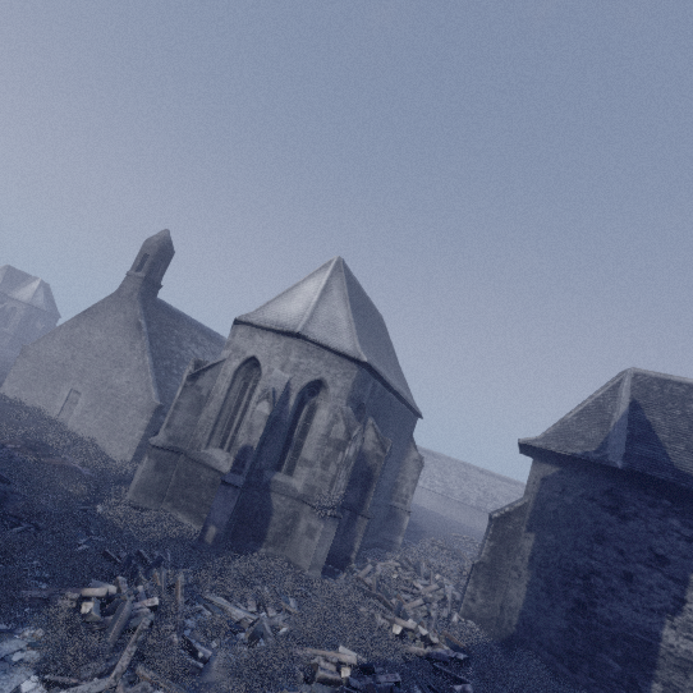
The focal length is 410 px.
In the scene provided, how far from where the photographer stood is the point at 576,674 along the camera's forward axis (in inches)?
494

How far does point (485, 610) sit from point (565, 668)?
121 inches

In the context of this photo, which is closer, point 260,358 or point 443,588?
point 260,358

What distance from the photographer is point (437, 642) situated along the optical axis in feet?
35.0

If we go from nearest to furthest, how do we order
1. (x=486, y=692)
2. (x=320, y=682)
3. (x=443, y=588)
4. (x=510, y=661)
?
(x=320, y=682)
(x=486, y=692)
(x=510, y=661)
(x=443, y=588)

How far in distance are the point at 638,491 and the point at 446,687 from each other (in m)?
8.84

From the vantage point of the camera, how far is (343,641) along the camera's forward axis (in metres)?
9.41

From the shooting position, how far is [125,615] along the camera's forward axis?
689cm

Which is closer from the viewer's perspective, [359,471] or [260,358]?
[260,358]

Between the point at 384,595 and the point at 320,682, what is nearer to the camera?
the point at 320,682

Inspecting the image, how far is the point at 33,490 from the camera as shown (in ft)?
35.1

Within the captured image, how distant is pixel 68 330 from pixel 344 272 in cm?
1872

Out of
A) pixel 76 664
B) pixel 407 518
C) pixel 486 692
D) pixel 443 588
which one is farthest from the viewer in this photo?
pixel 407 518

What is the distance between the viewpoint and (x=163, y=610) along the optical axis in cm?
765

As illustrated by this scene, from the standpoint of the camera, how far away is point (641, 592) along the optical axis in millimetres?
12720

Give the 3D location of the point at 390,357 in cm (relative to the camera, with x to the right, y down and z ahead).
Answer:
(229, 64, 2213)

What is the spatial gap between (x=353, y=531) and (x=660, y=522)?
1004 centimetres

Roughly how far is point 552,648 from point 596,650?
50.9 inches

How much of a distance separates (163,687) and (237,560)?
584 centimetres

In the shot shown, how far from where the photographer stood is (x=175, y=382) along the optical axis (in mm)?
22778

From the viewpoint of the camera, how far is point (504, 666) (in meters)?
12.1

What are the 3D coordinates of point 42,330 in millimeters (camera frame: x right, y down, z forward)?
(-49105, -2430, 63617)

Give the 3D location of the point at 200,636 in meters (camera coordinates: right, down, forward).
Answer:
(-2.99, 5.89, 8.03)
